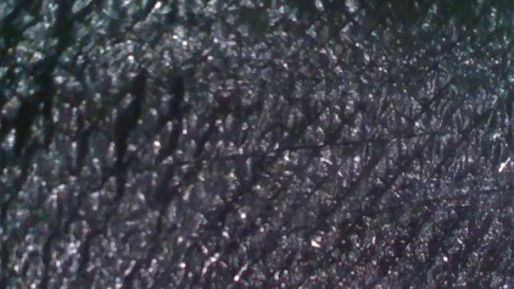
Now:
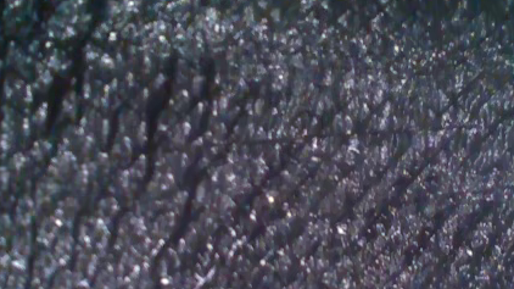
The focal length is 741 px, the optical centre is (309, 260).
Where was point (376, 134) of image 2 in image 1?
[349, 144]
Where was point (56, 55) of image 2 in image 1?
[24, 80]
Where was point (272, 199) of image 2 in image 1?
[244, 214]
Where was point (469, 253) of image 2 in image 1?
[446, 259]
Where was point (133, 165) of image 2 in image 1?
[103, 186]
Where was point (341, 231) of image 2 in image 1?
[315, 243]
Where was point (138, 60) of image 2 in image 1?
[106, 81]
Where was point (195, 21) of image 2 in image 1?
[162, 39]
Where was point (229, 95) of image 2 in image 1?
[199, 112]
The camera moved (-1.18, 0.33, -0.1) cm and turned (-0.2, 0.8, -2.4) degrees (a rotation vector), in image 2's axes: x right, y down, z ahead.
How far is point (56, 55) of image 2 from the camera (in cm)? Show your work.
Same point in image 1: (24, 80)
Lens distortion: small
Corrected for the turn = (24, 80) rotated by (0.2, -0.8, 2.4) degrees = (20, 64)
Disparity in x = 20 - 56 = -36 px
Pixels from centre = 20 - 309 = -289 px
Depth = (focal length × move right - pixels from centre × move ahead) / disparity = (741 × (-1.18) - (-289) × (-0.1)) / (-36) = (-874.38 - 28.9) / (-36) = -903.28 / (-36) = 25.1 cm
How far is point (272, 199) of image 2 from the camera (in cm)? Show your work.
Same point in image 1: (244, 214)
Lens distortion: small
Corrected for the turn = (244, 214) rotated by (0.2, -0.8, 2.4) degrees = (236, 208)
Disparity in x = 236 - 272 = -36 px
Pixels from centre = 236 - 309 = -73 px
Depth = (focal length × move right - pixels from centre × move ahead) / disparity = (741 × (-1.18) - (-73) × (-0.1)) / (-36) = (-874.38 - 7.3) / (-36) = -881.68 / (-36) = 24.5 cm
